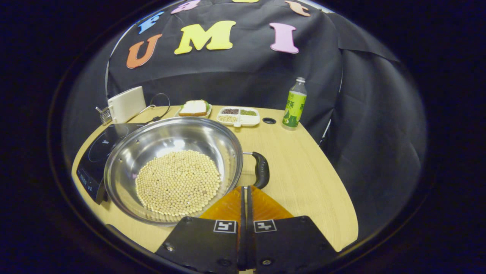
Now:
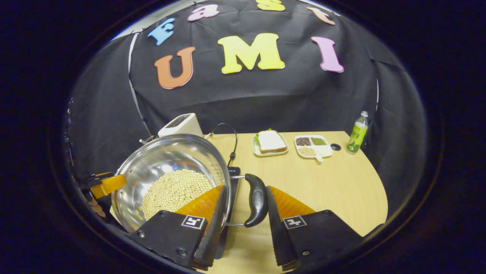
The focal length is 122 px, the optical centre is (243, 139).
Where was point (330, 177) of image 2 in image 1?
[244, 144]
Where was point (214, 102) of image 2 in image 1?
[162, 79]
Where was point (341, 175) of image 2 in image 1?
[262, 145]
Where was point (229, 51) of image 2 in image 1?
[186, 36]
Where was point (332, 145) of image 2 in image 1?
[265, 119]
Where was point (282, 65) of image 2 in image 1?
[230, 46]
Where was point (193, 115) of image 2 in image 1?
[138, 88]
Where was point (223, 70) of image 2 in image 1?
[175, 52]
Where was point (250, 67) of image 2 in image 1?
[198, 48]
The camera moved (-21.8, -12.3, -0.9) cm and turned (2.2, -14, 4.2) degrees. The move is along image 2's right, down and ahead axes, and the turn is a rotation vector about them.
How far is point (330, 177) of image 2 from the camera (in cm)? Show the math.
Same point in image 1: (244, 144)
Lens distortion: too large to triangulate
Estimated depth ≈ 33.1 cm
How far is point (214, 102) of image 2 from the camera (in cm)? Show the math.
Same point in image 1: (162, 79)
Lens distortion: too large to triangulate
Estimated depth ≈ 70.5 cm
